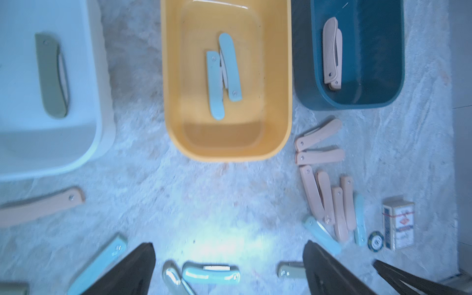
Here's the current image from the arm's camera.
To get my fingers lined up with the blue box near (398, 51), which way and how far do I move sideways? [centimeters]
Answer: 26.7 centimeters right
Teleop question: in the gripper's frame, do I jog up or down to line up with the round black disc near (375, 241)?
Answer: Down
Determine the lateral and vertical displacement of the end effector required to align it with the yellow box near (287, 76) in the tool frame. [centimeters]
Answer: 7.6 centimeters right, then 7.5 centimeters up
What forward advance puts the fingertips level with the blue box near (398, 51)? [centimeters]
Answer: 24.1 centimeters
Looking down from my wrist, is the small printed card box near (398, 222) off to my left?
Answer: No
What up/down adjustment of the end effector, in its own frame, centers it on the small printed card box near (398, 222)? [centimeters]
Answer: 17.0 centimeters down
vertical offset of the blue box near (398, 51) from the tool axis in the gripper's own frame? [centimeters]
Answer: 10.6 centimeters up
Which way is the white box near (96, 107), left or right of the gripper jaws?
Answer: Left
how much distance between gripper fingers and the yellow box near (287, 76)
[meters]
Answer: 0.208 meters
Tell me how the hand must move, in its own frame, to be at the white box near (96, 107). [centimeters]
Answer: 13.6 centimeters left, then 5.2 centimeters up, then 10.9 centimeters forward
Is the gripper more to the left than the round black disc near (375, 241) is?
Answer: Yes
